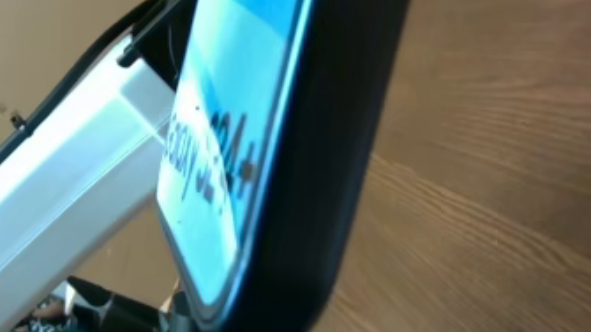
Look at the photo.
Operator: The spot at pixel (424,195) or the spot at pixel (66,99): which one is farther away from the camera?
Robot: spot at pixel (424,195)
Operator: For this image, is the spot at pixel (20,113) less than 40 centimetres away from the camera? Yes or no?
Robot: no
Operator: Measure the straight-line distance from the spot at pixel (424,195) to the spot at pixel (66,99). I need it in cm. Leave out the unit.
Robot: 46.6
